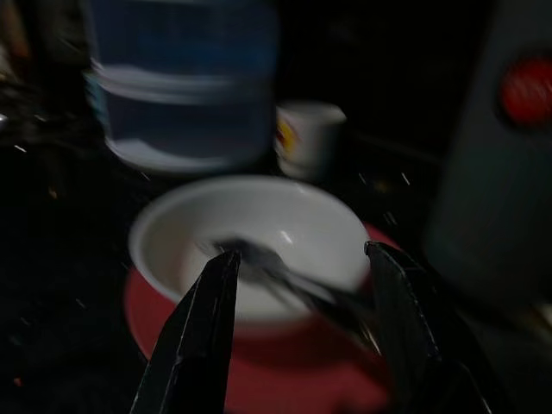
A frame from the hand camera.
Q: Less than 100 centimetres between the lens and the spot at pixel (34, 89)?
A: Yep.
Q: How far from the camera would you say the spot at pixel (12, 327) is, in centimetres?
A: It's about 25.7 centimetres away.
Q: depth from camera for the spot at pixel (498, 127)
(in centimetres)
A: It's roughly 23.0 centimetres from the lens.
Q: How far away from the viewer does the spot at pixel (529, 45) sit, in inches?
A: It's about 8.2 inches away.
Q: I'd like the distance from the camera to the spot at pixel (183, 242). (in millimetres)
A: 269 millimetres.
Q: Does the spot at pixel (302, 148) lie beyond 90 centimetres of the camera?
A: Nope.
